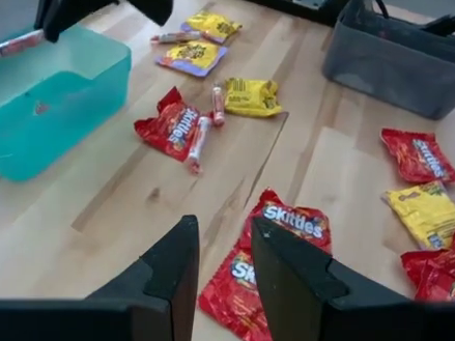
Q: From the camera's view, would pushing the red packet at column 166, row 131 on its left side make it slide toward the yellow packet at column 251, row 101?
A: yes
Q: Would it be a mistake to describe the red packet at column 166, row 131 as being to the right of the yellow packet at column 251, row 101 in this photo?
A: yes
